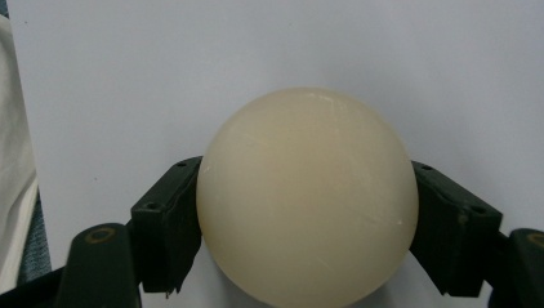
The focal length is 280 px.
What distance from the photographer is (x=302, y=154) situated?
0.071 m

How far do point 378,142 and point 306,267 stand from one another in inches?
1.45

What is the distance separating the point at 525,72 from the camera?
123 mm

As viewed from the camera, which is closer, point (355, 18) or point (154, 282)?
point (154, 282)

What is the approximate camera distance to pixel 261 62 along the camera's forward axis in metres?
0.123

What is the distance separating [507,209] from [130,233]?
0.134 m

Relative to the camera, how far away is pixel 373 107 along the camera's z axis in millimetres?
119

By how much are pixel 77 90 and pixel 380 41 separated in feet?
0.444

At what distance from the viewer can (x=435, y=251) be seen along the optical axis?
0.074 metres

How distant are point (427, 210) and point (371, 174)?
0.021m

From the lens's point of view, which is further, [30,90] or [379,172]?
[30,90]

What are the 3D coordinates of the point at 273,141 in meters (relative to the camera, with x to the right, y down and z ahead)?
(0.000, -0.003, 0.073)

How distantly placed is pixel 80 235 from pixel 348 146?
0.220 ft

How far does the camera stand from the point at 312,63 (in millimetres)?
123

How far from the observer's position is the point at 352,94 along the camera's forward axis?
120mm

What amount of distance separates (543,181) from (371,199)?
9.4cm

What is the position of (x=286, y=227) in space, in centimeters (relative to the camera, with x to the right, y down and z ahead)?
(0.4, 1.8, 6.9)

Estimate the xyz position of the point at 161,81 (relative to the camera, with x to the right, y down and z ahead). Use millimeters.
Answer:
(-48, -31, 121)

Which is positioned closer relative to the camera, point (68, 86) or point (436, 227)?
point (436, 227)

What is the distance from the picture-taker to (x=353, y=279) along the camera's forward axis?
0.225ft

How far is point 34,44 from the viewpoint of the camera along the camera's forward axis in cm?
12.5
